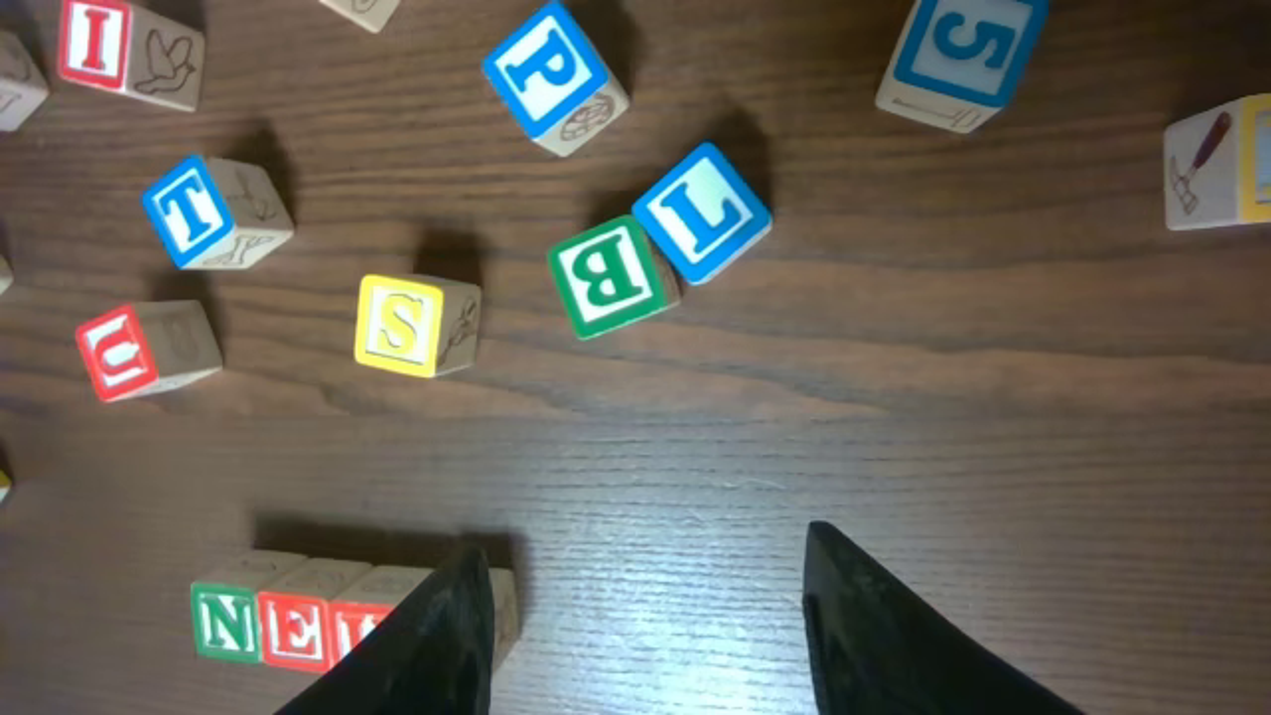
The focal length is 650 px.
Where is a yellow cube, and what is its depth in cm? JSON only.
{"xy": [418, 308], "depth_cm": 20.8}
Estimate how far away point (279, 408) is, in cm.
25.9
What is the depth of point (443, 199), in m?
0.23
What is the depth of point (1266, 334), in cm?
18.3
